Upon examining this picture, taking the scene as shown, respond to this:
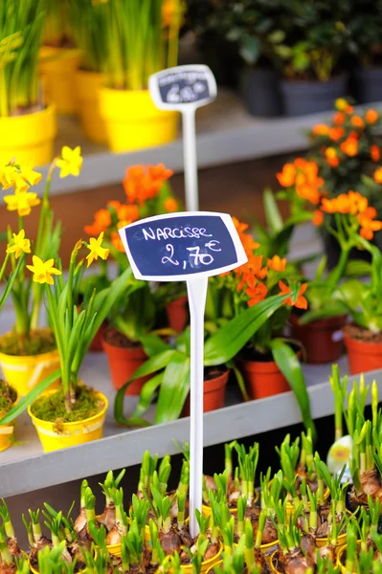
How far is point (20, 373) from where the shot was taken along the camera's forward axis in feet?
6.70

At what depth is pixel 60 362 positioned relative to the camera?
1.87m

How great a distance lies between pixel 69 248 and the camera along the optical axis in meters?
2.99

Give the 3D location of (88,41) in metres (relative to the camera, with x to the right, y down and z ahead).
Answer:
(-0.31, -0.75, 2.65)

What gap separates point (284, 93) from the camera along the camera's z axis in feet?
9.15

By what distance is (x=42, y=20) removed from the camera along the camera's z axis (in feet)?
7.38

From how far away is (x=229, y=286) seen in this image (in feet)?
6.43

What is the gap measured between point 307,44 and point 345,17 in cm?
17

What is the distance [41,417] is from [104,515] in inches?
10.7

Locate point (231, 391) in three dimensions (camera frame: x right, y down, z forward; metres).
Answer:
(0.10, 0.26, 2.13)

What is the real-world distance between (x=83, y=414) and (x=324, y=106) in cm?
144

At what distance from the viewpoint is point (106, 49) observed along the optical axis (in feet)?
8.34

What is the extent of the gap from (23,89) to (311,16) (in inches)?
36.5

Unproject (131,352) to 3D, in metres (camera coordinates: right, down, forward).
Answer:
(-0.14, 0.16, 2.09)

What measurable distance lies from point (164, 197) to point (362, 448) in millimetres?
894

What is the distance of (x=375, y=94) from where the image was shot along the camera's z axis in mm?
2891

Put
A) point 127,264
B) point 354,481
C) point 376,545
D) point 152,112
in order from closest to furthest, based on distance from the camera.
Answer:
point 376,545 < point 354,481 < point 127,264 < point 152,112

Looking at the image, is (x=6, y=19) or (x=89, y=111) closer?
(x=6, y=19)

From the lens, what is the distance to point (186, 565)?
156cm

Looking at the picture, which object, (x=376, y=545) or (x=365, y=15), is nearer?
(x=376, y=545)

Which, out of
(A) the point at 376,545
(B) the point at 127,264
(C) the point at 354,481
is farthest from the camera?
(B) the point at 127,264

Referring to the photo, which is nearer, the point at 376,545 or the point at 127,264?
the point at 376,545

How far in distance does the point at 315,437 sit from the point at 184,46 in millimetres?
1733
